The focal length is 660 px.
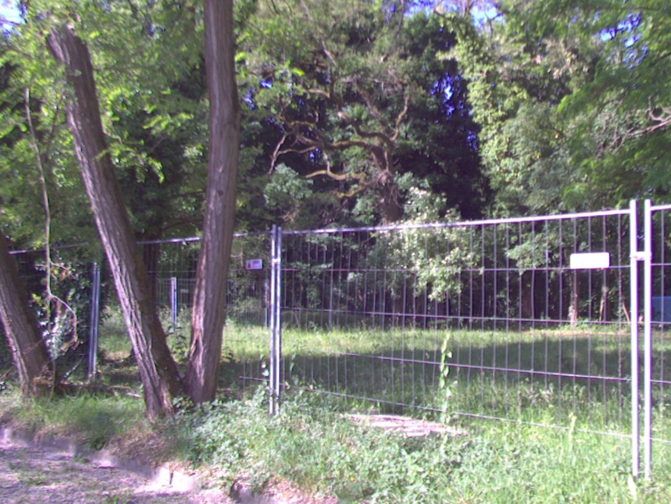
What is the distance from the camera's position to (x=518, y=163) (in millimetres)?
25483

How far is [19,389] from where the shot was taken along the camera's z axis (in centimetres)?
828

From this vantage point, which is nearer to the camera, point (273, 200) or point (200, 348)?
point (200, 348)

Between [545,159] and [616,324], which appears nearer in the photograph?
[616,324]

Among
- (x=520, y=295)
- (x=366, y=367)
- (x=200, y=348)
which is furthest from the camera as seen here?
(x=520, y=295)

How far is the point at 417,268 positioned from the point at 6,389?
16.7m

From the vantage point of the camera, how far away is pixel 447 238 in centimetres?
2577

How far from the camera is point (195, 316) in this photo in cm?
651

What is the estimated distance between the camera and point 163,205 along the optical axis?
11.5 metres

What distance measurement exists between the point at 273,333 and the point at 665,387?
559 cm

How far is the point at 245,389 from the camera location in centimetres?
957

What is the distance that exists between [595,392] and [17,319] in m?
7.03

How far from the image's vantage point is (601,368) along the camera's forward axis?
32.8ft

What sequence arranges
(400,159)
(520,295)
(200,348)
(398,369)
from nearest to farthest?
1. (200,348)
2. (398,369)
3. (520,295)
4. (400,159)

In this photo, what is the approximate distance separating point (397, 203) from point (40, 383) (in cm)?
2195

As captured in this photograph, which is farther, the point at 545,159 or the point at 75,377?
the point at 545,159

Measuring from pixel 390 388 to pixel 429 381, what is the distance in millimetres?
673

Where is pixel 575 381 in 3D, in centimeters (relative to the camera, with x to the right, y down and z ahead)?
(344, 179, 896)

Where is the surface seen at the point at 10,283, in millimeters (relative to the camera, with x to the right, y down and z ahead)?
(-3531, 354, 7825)

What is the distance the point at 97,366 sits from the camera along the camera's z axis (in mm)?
10407

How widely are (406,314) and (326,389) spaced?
69.0 ft

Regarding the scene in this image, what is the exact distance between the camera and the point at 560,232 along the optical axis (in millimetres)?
25407

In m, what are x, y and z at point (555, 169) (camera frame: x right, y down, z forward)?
(7.46, -2.74, 21.63)
